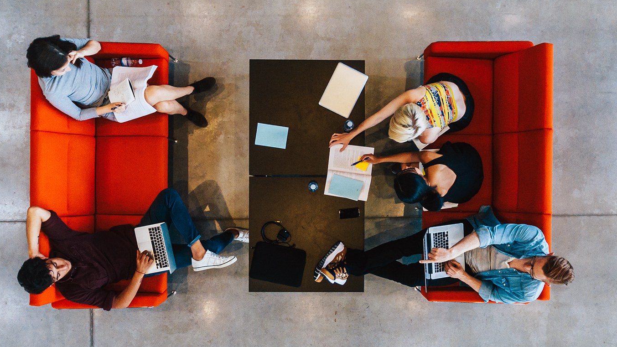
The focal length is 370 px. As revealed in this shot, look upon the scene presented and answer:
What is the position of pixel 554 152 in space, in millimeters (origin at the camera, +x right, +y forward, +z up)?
(2098, 3294, 179)

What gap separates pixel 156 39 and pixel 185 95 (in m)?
0.57

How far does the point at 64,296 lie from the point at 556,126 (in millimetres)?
4088

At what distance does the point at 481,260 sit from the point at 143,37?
3.19 m

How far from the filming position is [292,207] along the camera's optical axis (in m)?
2.45

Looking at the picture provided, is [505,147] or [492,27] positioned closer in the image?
[505,147]

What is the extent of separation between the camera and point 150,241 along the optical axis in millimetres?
2540

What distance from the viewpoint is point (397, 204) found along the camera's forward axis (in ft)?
10.7

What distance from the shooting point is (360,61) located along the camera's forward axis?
2547 mm

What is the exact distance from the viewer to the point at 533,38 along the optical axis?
10.8 ft

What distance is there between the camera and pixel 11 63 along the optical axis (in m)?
2.97

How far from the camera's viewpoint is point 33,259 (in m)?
2.15

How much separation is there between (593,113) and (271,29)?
9.33 ft

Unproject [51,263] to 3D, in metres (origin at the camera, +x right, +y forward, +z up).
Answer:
(-1.59, 2.17, -0.56)

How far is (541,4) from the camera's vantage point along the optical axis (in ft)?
10.7

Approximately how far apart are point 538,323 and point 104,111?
384 cm

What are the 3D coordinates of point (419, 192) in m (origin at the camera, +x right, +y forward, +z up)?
(0.64, 2.18, -0.11)

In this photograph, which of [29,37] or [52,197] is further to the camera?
[29,37]

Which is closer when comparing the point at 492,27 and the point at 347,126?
the point at 347,126

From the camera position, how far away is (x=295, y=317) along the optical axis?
314 cm

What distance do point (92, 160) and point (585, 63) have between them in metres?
4.12

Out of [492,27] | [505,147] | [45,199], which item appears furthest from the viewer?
[492,27]

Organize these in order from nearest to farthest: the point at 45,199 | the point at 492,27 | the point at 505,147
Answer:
1. the point at 45,199
2. the point at 505,147
3. the point at 492,27
